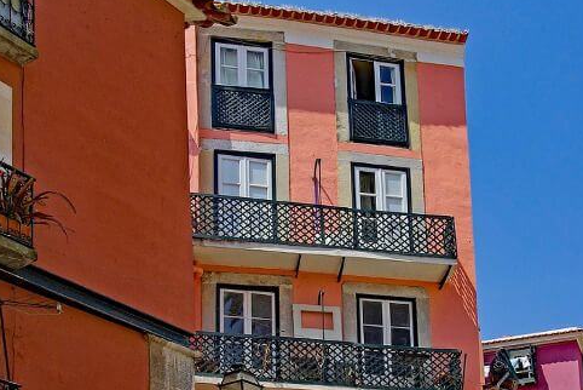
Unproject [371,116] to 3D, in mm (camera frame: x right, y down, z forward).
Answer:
(1476, -1432, 28780)

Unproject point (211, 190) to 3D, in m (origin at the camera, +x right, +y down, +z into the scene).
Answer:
(-1.41, -0.07, 27.52)

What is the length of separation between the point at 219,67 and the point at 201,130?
1373mm

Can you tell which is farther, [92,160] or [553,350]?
[553,350]

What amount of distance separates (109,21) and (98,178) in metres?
2.02

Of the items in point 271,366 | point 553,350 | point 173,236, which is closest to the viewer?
point 173,236

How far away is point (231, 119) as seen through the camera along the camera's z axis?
92.6 ft

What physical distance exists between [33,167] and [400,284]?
13.1 metres

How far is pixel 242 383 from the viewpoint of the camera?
15408mm

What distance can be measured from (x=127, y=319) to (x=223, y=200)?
36.0ft

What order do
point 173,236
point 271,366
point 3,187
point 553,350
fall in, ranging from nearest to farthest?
point 3,187, point 173,236, point 271,366, point 553,350

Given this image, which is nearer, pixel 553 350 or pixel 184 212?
pixel 184 212

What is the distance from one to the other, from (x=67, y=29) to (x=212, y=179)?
11.0 m

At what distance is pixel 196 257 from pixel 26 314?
11.9 m

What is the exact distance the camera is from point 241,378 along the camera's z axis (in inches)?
608

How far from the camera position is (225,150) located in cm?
2788

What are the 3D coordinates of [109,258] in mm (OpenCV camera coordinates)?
(-1882, 657, 16323)

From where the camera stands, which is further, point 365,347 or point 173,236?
point 365,347

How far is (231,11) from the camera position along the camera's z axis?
92.8 feet

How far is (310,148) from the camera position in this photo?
28.3 metres

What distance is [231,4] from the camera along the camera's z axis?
92.9 ft

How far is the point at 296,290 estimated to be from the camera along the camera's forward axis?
1076 inches

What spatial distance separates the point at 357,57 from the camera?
95.6ft
